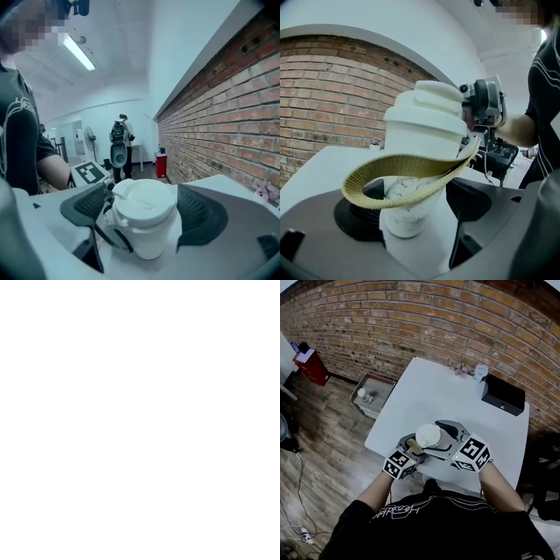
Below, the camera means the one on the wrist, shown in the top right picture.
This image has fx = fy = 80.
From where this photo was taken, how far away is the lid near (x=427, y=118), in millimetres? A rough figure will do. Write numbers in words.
Forty-seven millimetres
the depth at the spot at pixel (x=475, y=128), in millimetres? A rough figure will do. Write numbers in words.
One hundred forty-six millimetres
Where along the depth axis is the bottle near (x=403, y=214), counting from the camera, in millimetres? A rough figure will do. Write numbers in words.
Sixty-seven millimetres
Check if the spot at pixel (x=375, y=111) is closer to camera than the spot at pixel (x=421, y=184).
No
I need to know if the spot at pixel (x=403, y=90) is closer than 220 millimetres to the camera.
No
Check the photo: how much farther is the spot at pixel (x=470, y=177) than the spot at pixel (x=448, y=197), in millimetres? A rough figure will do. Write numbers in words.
Two hundred sixty-nine millimetres
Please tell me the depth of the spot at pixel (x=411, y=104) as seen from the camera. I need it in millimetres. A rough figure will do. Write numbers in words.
Fifty-three millimetres
